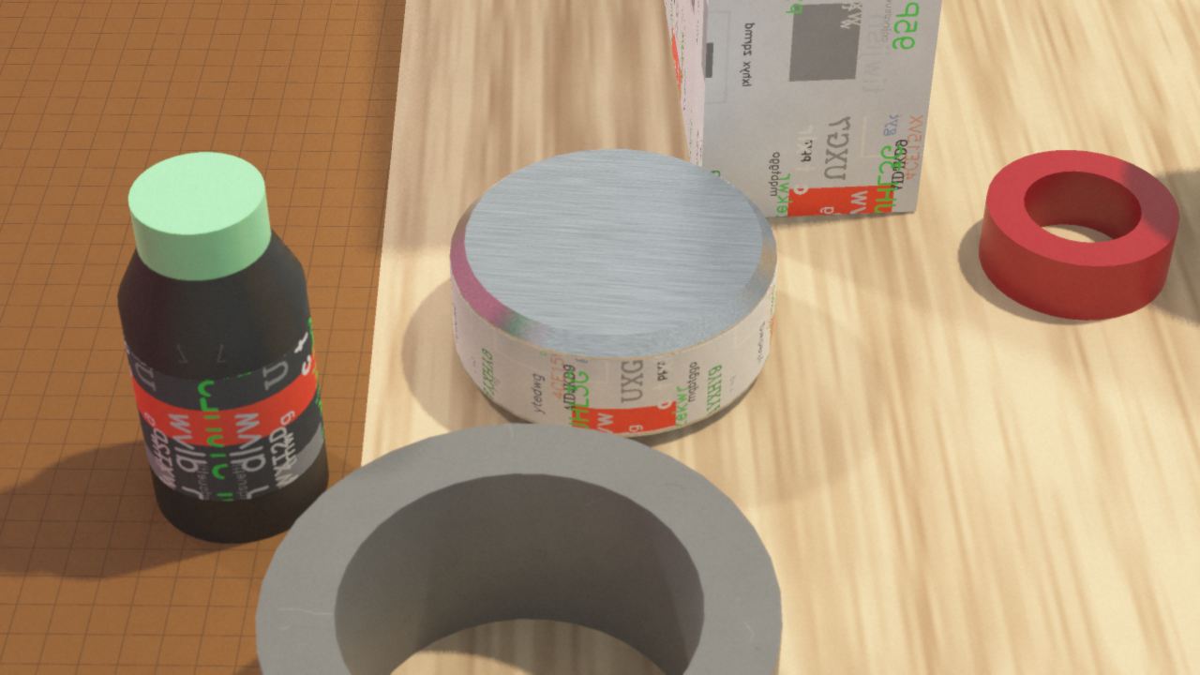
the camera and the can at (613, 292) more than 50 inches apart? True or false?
false
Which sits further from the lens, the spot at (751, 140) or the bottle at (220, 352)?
the spot at (751, 140)
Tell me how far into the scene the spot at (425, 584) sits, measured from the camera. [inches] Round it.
19 inches
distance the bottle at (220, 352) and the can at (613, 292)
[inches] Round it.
4 inches
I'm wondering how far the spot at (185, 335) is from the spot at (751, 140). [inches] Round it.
7 inches
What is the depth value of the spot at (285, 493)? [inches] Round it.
20 inches
